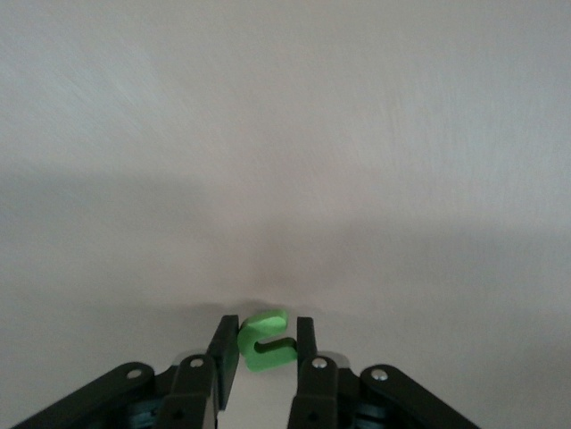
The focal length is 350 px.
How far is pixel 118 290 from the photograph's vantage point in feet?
0.55

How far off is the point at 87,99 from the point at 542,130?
216 mm

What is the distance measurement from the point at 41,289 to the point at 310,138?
149 millimetres

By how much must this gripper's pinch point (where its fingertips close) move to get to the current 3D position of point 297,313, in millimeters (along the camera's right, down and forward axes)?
(15, -14, 10)

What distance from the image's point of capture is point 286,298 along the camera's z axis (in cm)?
17.3

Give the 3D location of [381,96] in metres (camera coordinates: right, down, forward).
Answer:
(0.044, -0.057, 0.162)

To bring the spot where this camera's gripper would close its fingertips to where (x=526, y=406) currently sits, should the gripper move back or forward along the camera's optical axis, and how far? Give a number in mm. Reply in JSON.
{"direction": "forward", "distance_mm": 23}

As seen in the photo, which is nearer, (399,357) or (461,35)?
(461,35)

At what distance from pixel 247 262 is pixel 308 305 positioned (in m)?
0.04

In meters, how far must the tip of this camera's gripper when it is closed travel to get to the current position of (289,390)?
0.03

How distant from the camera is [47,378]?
6.83 inches

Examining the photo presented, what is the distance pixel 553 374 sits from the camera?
0.19m

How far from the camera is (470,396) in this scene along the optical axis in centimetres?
18.5

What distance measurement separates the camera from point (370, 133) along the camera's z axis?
164 millimetres

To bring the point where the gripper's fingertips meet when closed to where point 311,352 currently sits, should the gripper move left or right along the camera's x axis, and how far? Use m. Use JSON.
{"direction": "right", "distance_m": 0.019}

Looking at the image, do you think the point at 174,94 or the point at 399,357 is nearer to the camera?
the point at 174,94

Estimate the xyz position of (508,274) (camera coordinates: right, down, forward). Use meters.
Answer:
(0.114, 0.029, 0.177)

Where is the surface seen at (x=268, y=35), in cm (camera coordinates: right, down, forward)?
(-0.9, -8.3, 15.6)

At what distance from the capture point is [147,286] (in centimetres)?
16.9

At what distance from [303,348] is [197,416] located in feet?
0.18

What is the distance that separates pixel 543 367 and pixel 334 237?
0.447 ft

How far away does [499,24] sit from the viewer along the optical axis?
16.0 centimetres

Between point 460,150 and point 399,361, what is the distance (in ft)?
0.37

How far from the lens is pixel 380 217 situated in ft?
0.56
